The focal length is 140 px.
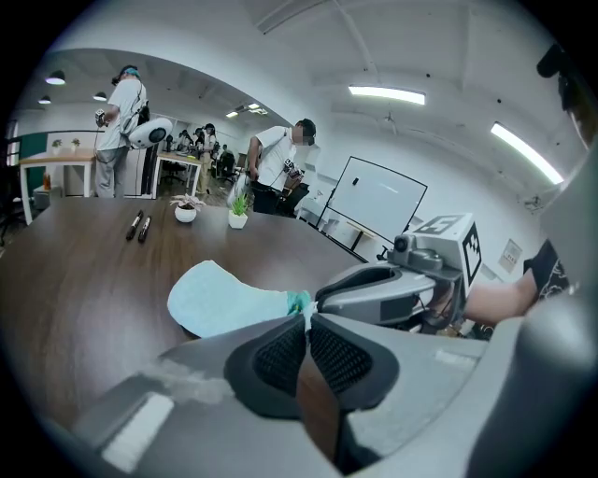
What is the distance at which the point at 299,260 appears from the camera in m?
0.435

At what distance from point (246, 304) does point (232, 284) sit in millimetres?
41

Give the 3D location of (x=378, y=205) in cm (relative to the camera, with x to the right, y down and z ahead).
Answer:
(98.3, -49.6, 169.0)

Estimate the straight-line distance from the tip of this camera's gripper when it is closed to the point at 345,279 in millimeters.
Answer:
53

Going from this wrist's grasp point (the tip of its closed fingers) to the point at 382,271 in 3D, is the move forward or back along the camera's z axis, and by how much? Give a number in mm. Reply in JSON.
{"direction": "forward", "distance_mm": 43}

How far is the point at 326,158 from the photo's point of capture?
10.223ft

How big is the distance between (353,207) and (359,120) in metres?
2.433

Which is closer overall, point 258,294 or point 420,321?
point 420,321

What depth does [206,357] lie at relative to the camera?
44 millimetres

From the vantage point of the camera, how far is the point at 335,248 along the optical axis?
0.685m

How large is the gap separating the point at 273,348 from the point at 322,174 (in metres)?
3.628

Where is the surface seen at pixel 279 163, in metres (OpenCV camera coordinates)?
(-0.212, -0.712, 1.149)

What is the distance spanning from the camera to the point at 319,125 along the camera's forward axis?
269.7 cm

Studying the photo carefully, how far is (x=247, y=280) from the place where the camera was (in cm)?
27.0

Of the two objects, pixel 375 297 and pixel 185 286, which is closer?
pixel 375 297

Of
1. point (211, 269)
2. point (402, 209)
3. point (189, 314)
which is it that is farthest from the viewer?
point (402, 209)

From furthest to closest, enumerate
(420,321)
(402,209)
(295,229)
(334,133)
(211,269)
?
1. (334,133)
2. (402,209)
3. (295,229)
4. (211,269)
5. (420,321)

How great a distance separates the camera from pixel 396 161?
2.193 meters

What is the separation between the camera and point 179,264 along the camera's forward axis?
21.8 centimetres

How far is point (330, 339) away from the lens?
7.8 centimetres

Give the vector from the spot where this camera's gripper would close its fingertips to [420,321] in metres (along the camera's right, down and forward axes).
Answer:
(0.120, 0.032, 0.006)

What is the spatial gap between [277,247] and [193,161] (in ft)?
8.474

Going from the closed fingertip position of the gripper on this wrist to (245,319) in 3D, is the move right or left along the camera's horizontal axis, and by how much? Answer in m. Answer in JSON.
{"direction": "left", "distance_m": 0.089}

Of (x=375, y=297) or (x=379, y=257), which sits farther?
(x=379, y=257)

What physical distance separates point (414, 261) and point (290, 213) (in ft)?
11.213

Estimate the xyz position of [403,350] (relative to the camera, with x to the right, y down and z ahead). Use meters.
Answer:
(0.044, 0.047, 0.045)

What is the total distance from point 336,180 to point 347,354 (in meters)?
3.348
